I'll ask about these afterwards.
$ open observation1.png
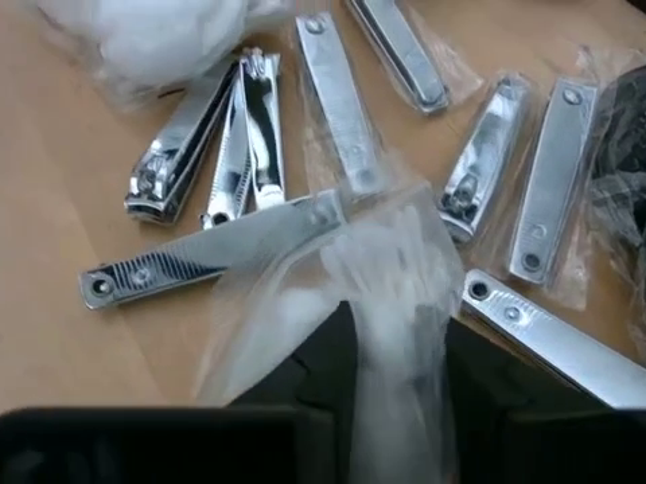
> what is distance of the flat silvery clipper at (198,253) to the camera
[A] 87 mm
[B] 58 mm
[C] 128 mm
C
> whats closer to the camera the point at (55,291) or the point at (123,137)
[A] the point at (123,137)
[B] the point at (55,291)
B
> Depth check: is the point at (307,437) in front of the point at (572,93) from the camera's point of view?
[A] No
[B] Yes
B
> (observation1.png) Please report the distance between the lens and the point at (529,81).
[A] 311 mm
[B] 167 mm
B
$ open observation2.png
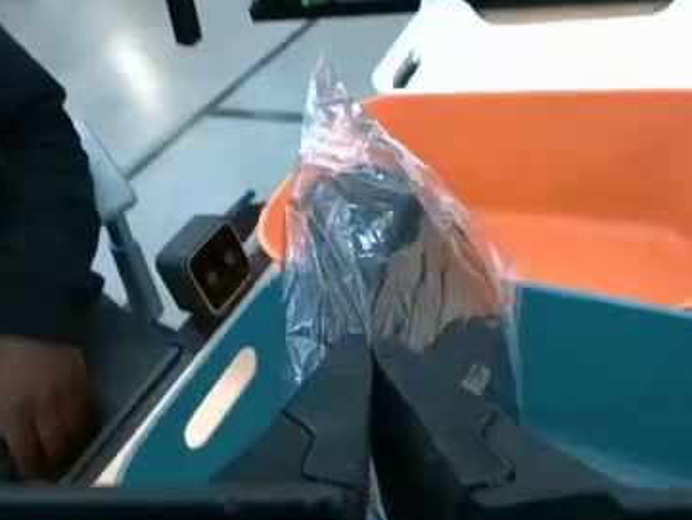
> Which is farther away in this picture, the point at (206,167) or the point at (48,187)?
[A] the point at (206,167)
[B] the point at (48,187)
A
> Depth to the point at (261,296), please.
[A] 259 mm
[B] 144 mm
A
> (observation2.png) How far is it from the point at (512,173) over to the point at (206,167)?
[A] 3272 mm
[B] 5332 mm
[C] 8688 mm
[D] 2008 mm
D
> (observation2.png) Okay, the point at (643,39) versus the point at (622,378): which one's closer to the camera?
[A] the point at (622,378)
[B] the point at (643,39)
A
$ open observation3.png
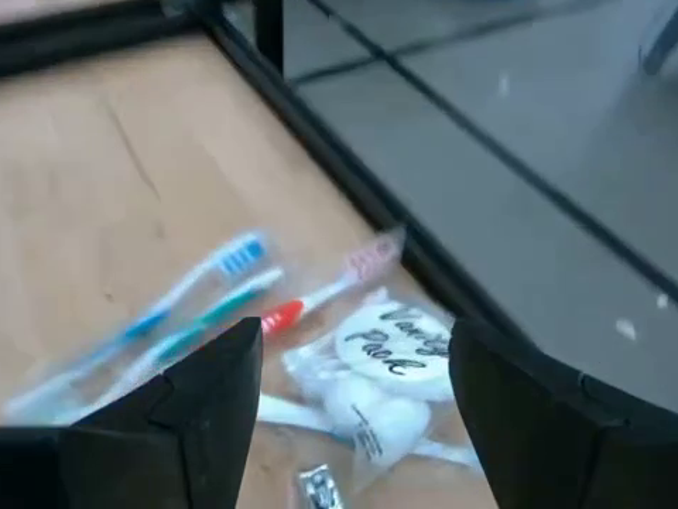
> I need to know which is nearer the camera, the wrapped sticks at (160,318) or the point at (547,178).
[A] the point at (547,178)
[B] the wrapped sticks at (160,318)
B
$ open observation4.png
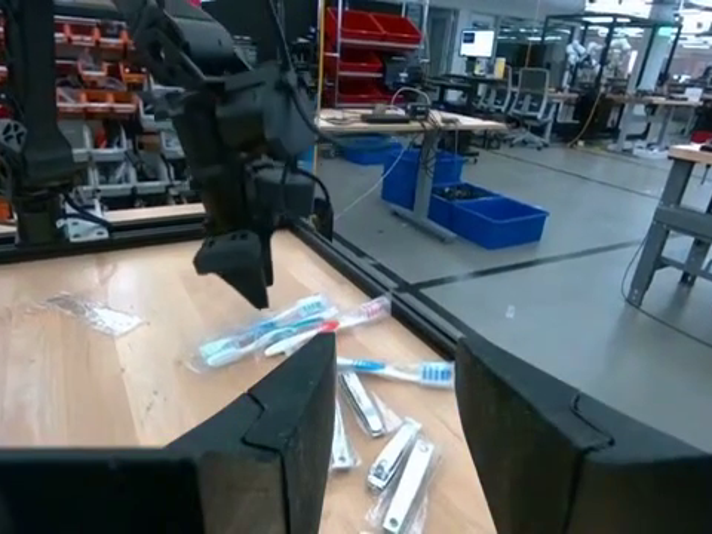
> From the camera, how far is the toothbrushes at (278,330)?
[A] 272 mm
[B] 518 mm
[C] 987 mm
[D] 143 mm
B
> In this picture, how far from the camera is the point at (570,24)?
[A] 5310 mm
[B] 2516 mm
A
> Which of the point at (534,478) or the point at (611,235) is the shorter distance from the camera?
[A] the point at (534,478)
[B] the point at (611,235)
A
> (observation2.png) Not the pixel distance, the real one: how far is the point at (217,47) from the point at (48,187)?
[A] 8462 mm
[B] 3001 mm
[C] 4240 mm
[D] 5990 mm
B
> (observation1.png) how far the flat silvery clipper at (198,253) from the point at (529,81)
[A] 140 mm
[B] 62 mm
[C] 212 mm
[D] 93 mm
A
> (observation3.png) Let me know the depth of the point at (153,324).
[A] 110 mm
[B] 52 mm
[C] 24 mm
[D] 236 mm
D
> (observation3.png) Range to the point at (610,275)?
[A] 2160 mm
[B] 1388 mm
B
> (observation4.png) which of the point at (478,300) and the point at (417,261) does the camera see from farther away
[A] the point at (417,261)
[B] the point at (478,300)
A
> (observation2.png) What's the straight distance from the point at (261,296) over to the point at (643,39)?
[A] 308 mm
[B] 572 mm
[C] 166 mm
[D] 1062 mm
A
